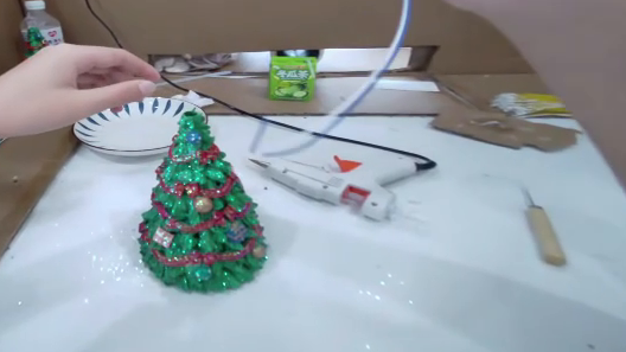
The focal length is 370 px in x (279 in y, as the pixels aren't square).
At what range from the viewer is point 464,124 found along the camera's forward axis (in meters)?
0.571

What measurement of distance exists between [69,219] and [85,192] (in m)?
0.047

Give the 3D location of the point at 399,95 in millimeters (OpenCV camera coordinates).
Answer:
(128, -162, 641)

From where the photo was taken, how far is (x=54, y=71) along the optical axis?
17.1 centimetres

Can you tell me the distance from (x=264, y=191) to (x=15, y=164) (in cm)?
28.8

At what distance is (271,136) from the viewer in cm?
49.6

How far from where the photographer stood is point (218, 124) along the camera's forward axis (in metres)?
0.513

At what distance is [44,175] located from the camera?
14.51 inches

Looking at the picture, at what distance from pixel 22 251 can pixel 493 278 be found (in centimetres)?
35.7

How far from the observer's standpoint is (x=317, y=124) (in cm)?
54.2

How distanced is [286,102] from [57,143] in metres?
0.351

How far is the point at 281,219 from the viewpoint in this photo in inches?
15.10

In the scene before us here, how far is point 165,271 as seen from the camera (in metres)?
0.297

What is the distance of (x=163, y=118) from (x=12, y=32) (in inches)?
13.08

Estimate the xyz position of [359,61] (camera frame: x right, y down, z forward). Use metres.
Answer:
(0.094, -0.274, 0.734)

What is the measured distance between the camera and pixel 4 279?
0.883 ft

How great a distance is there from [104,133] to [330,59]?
45.8cm

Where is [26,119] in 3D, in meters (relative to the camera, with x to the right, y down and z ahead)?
(-0.146, -0.032, 0.164)
